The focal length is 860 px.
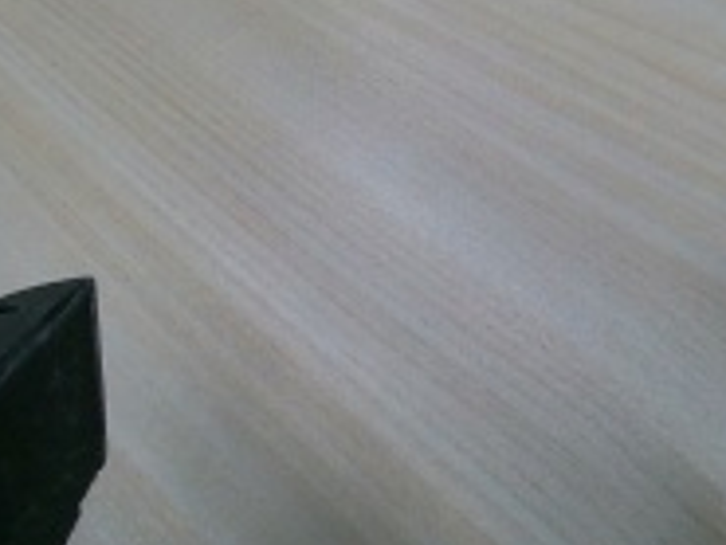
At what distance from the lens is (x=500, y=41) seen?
162 mm

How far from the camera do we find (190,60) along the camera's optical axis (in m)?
0.17

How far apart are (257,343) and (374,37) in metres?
0.07

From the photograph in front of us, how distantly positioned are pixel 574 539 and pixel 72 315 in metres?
0.07

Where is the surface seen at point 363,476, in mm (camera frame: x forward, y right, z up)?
(125, 0, -30)

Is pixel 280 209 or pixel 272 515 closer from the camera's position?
pixel 272 515

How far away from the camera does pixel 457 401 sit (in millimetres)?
129

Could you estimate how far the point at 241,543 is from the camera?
12.2 cm

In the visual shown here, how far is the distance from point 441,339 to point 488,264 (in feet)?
0.05

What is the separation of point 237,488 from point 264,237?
43 mm

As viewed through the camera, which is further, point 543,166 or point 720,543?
point 543,166

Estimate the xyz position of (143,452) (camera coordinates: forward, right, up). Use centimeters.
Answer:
(13.0, -3.3, -2.7)

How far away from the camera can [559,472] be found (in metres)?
0.12

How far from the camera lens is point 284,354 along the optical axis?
136 millimetres

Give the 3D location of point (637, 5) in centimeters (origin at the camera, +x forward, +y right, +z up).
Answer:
(16.3, 5.3, 5.2)

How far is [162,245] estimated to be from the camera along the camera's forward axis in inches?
5.82

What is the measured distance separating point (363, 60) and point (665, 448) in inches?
3.50

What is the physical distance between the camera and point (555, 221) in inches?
5.59

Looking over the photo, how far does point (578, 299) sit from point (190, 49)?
0.09 meters

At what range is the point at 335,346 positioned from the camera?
135 mm
